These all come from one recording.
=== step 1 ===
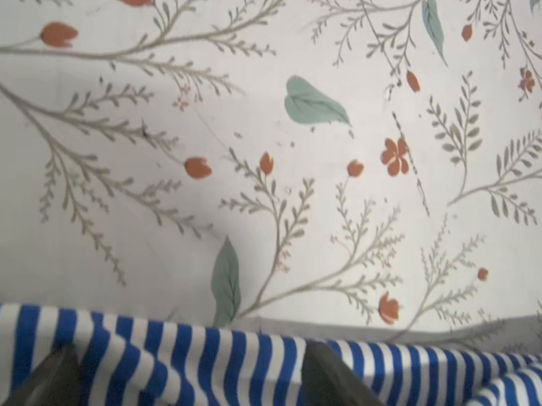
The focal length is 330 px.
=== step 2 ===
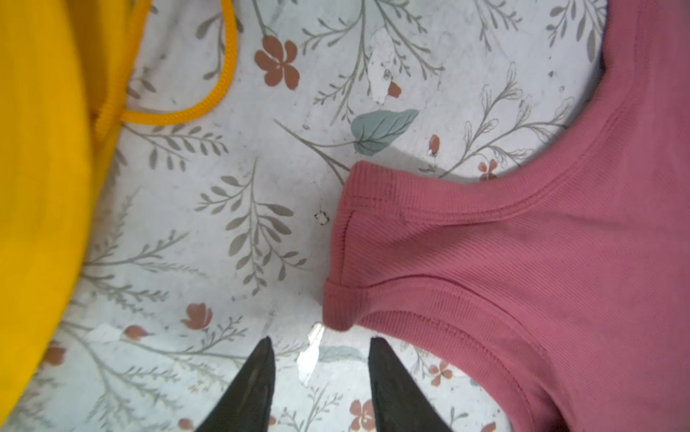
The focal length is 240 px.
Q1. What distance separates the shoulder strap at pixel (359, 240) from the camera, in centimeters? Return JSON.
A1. {"result_cm": 10.6}

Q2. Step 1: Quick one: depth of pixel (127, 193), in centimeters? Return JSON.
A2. {"result_cm": 10.4}

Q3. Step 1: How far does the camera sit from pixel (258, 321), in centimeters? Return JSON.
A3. {"result_cm": 12.6}

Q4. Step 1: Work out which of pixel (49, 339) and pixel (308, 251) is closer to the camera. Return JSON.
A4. {"result": "pixel (49, 339)"}

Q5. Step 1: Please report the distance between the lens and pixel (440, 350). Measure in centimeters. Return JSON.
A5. {"result_cm": 15.8}

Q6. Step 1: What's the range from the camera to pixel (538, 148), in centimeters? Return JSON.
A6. {"result_cm": 21.6}

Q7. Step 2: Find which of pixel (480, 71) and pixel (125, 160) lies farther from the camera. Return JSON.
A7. {"result": "pixel (480, 71)"}

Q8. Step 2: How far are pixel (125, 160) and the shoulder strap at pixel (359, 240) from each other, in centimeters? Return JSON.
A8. {"result_cm": 9.5}

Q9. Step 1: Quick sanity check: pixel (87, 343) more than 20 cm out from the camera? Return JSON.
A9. {"result": false}

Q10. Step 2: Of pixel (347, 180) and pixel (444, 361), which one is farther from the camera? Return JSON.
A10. {"result": "pixel (444, 361)"}

